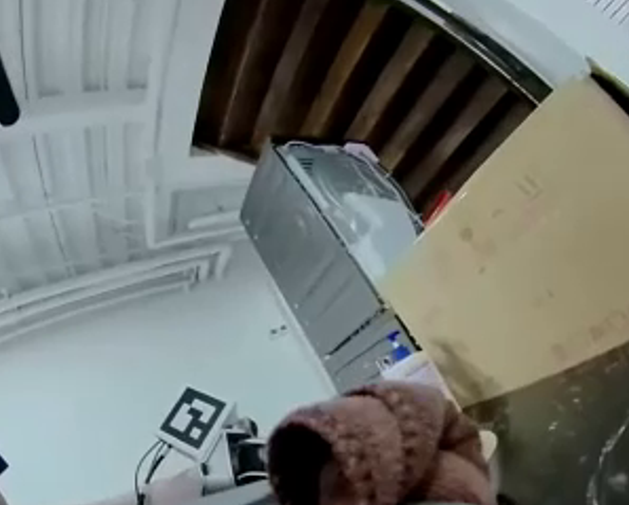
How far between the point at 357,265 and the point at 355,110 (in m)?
1.38

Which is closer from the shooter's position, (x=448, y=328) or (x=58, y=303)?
(x=448, y=328)

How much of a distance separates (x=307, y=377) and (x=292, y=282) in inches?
69.39

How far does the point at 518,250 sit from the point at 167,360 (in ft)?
8.73

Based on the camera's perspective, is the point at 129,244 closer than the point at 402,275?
No

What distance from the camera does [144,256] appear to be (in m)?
2.61

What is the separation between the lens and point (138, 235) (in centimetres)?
252.6

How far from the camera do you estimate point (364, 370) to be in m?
1.11

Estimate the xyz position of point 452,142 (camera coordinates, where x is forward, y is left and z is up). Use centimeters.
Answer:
(209.2, -91.6, 76.7)

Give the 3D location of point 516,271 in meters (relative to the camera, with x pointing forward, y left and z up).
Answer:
(0.457, -0.315, -0.018)

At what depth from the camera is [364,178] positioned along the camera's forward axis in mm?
1395

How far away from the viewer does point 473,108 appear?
1.93 meters

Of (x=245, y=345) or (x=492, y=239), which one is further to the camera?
(x=245, y=345)

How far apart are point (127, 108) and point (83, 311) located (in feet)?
5.73

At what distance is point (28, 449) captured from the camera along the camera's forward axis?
5.148 feet

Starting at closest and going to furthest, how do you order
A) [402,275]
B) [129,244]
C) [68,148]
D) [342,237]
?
1. [402,275]
2. [342,237]
3. [68,148]
4. [129,244]

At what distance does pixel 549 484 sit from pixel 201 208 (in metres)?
2.69

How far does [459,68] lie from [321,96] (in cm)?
82.4

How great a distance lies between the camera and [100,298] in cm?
243.1

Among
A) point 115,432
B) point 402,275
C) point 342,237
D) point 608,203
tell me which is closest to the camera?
point 608,203

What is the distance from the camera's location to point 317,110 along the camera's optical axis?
6.622 ft

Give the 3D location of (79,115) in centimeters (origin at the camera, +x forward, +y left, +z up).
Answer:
(146.7, 120.5, 77.0)

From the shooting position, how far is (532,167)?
0.41m
